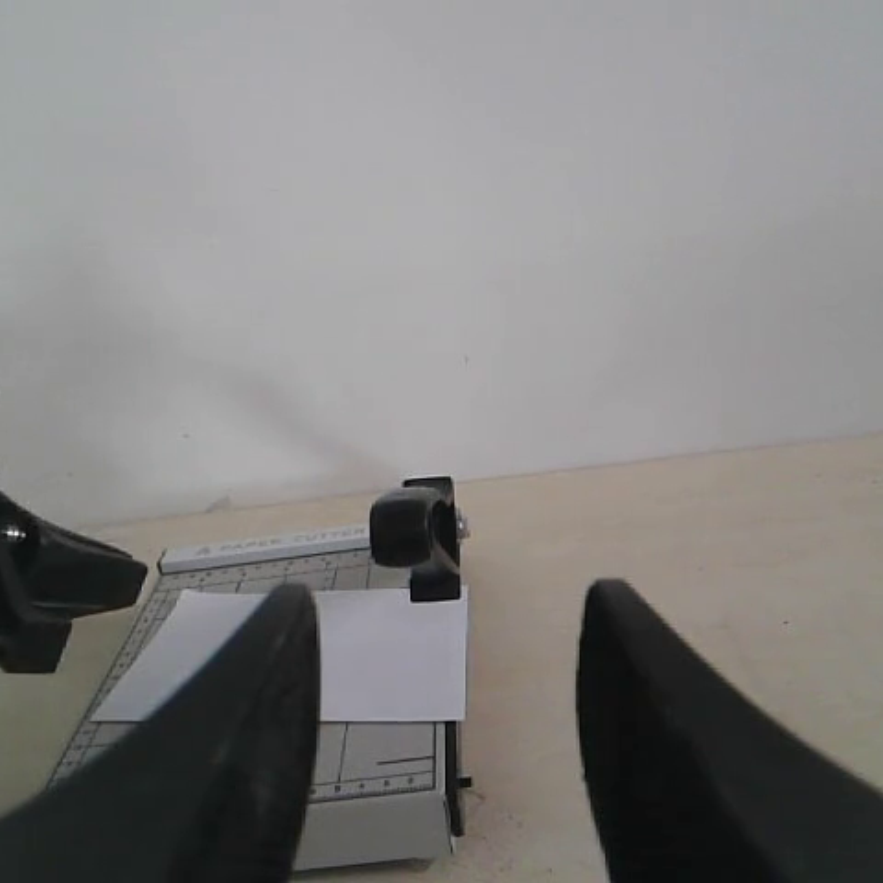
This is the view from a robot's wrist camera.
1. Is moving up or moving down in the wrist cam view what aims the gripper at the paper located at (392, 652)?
Down
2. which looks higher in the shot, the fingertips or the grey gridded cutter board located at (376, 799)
The fingertips
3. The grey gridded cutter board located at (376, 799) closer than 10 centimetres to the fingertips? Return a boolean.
False
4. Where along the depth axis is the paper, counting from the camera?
46.1 centimetres
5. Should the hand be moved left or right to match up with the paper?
Left
